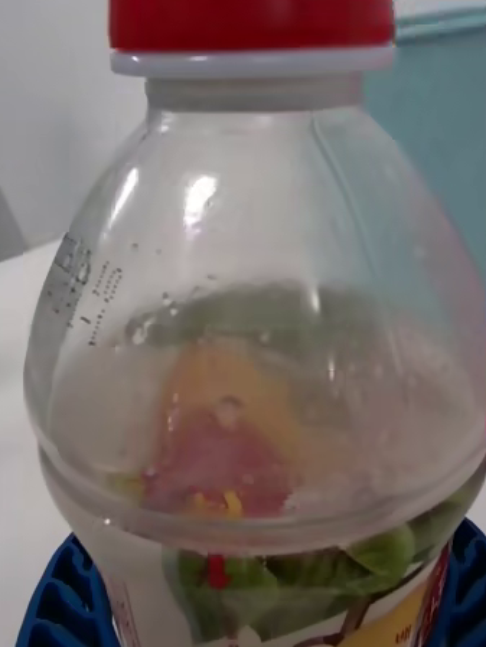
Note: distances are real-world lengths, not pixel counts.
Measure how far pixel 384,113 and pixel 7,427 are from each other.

359 mm

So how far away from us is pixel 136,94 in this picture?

751 mm

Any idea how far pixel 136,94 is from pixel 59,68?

214 mm

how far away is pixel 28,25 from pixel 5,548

851 mm

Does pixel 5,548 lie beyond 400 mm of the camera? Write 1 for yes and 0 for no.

0

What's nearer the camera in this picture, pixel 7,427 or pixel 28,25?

pixel 7,427

